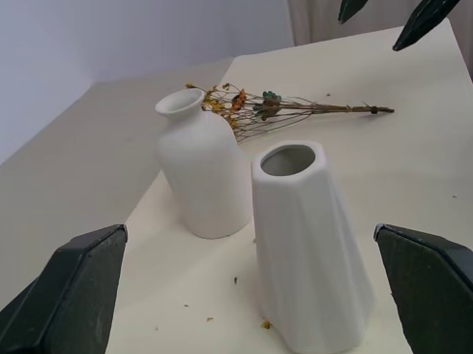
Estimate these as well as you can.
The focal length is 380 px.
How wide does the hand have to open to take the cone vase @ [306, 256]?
0.063 m
